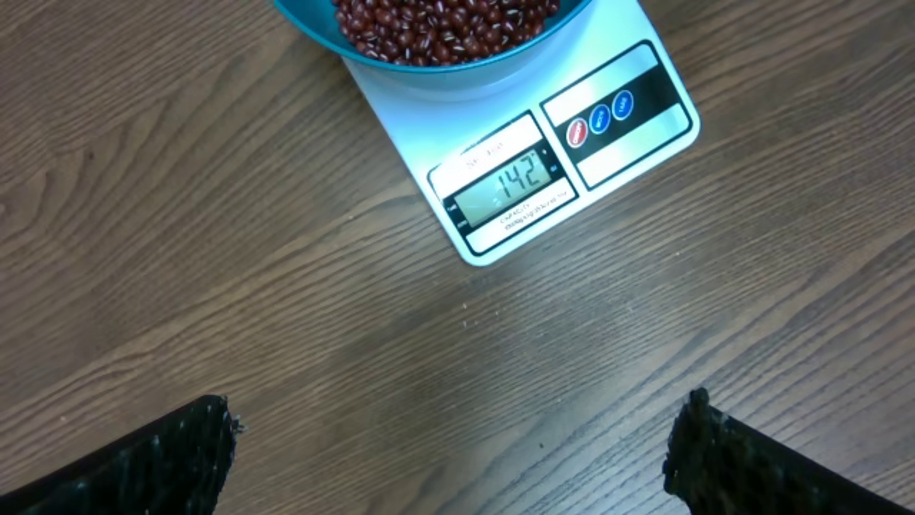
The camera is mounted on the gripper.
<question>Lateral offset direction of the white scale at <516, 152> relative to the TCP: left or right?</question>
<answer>Right, I think.</answer>
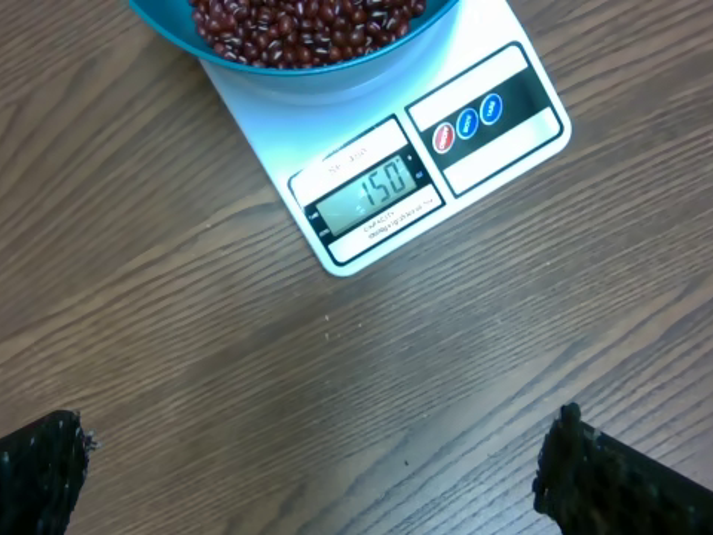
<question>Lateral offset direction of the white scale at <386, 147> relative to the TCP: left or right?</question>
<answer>Right, I think.</answer>
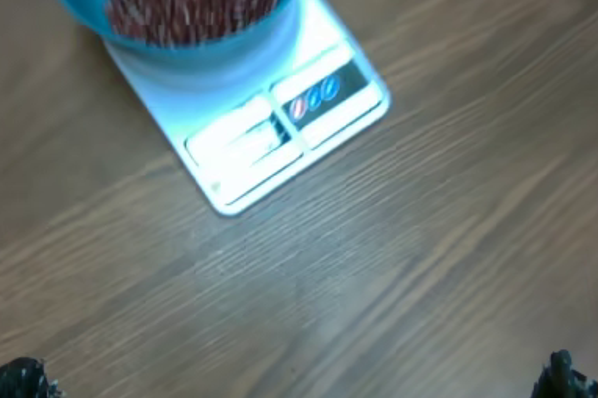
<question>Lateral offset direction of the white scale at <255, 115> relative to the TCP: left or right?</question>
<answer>Left, I think.</answer>
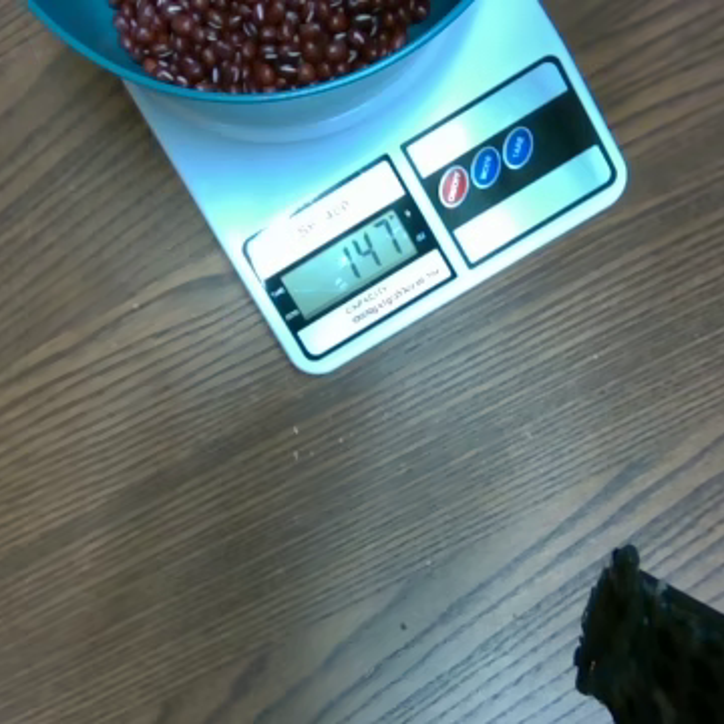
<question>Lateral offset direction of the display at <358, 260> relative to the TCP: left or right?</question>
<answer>Right, I think.</answer>
